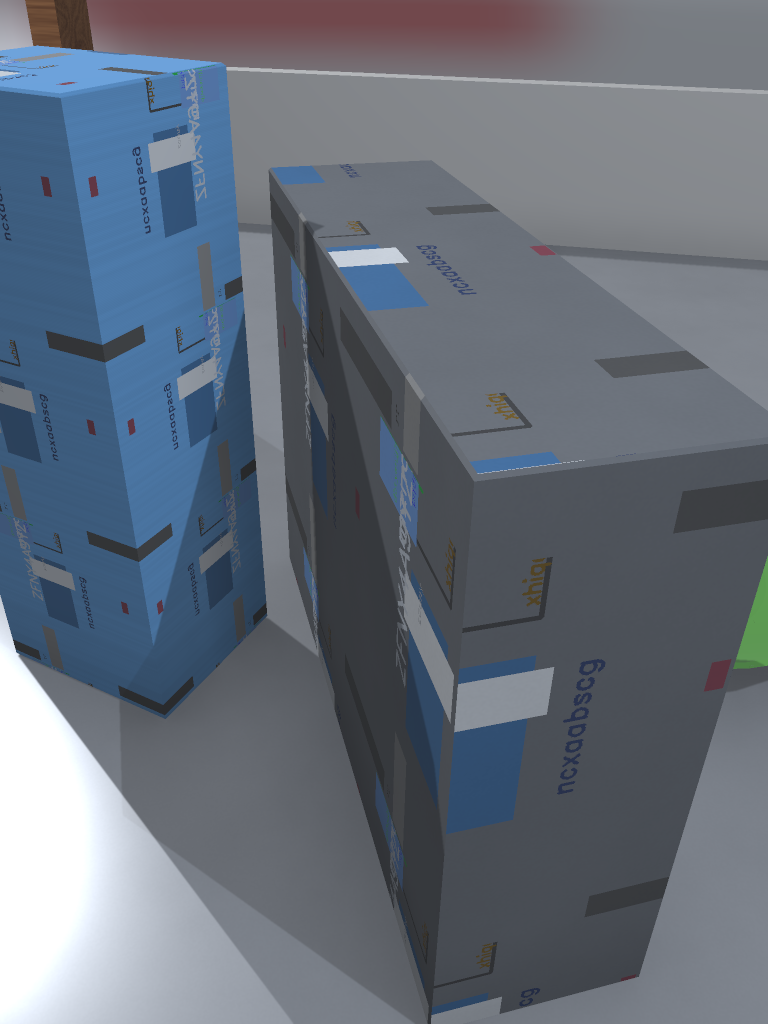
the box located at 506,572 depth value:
6.0 in
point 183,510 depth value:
11.6 in
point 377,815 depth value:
10.4 in
